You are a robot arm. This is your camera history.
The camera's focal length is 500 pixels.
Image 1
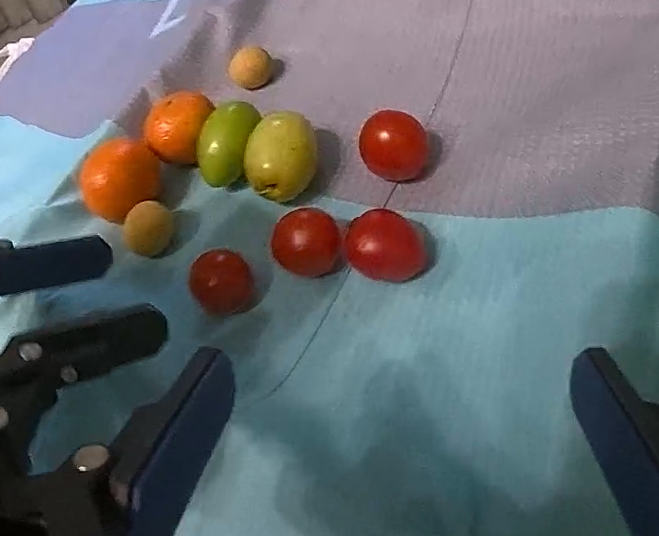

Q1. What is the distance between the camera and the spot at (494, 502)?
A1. 12.1 centimeters

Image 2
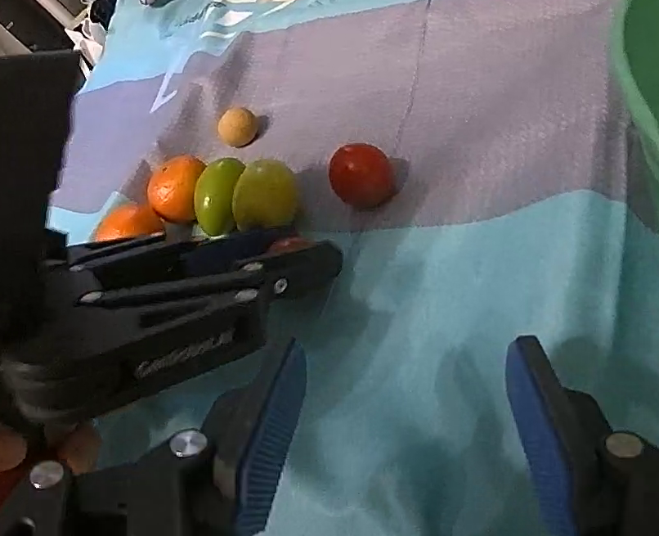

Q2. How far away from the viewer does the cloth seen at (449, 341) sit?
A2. 17.6 centimeters

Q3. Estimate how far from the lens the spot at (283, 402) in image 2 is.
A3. 10.4 centimeters

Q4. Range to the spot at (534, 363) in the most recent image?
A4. 9.9 centimeters

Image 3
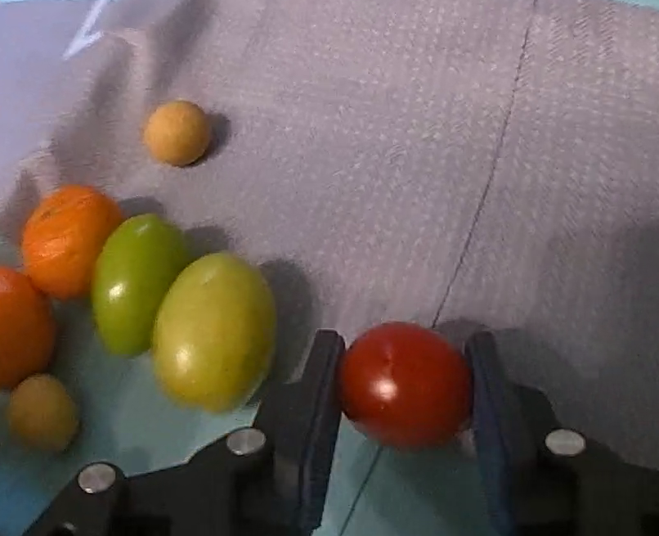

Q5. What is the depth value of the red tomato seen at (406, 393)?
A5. 9.9 centimeters

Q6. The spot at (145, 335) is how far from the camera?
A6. 14.6 centimeters

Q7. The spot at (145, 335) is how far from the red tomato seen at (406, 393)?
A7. 8.6 centimeters

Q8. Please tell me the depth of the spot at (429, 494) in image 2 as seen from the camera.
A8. 12.8 centimeters

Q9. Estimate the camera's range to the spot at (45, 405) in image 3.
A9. 14.2 centimeters

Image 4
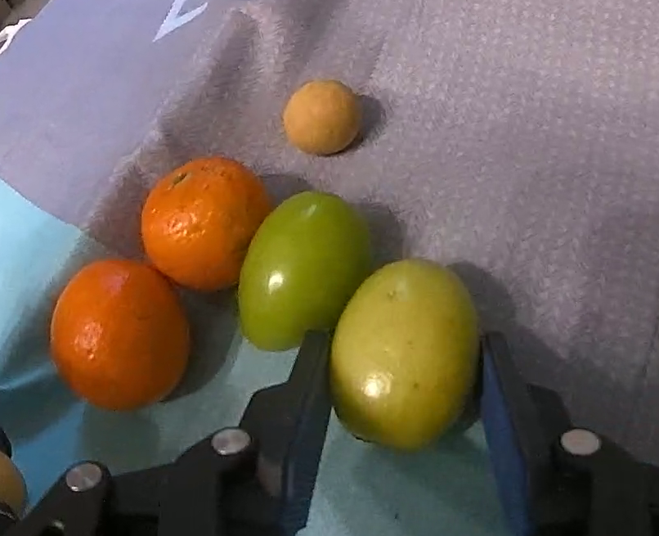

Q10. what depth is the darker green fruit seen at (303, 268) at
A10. 12.3 centimeters

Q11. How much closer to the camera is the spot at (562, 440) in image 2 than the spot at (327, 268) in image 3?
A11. 8.2 centimeters

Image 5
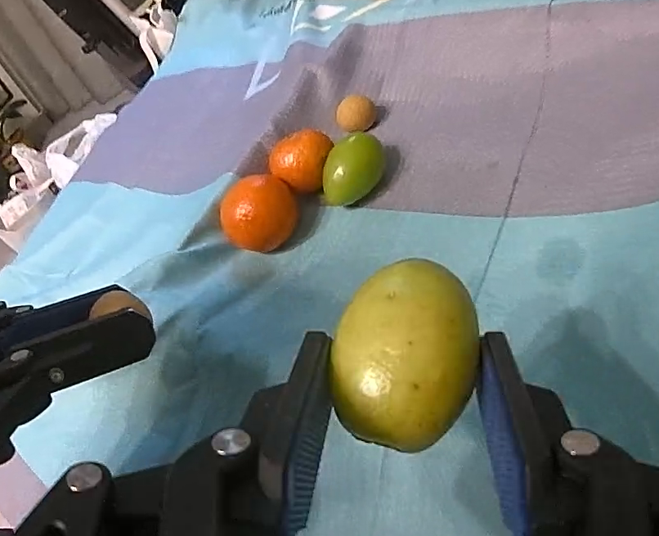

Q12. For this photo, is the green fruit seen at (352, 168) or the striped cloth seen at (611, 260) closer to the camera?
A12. The striped cloth

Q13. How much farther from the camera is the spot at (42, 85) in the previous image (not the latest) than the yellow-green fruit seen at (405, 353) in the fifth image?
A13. 18.1 centimeters

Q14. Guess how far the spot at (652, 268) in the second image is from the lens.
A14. 15.3 centimeters

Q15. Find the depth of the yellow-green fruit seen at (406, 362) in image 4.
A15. 10.1 centimeters

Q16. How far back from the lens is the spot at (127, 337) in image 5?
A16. 16.2 centimeters

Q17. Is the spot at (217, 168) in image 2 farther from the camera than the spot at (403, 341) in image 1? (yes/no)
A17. Yes

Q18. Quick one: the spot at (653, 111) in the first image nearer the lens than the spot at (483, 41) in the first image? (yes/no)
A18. Yes

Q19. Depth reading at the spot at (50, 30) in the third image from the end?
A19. 28.8 centimeters

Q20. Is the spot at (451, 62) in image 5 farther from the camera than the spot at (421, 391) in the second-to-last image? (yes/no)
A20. Yes

